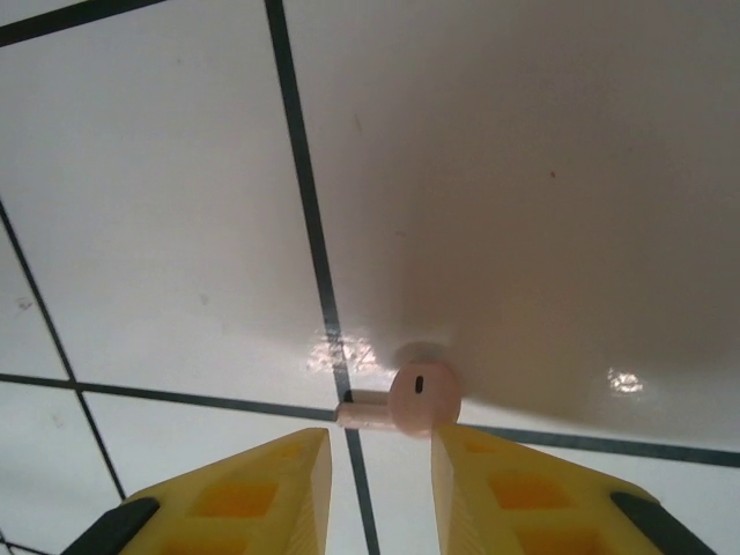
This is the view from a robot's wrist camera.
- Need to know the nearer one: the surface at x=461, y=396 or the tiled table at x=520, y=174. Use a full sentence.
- When the surface at x=461, y=396 and the tiled table at x=520, y=174 are compared by distance to the camera, the closer is the tiled table at x=520, y=174.
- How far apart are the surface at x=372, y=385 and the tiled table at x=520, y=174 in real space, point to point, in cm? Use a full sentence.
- The Euclidean distance from the surface at x=372, y=385 to the tiled table at x=520, y=174 measures 5.9 cm.
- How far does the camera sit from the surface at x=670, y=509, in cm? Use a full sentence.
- The distance between the lens and the surface at x=670, y=509 is 9.6 cm.
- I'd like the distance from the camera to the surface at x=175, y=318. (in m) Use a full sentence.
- From the viewpoint of this photo, the surface at x=175, y=318 is 0.124 m away.
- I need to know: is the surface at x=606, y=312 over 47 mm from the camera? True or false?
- True.
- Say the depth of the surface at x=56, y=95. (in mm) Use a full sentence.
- Looking through the camera, the surface at x=56, y=95 is about 109 mm away.
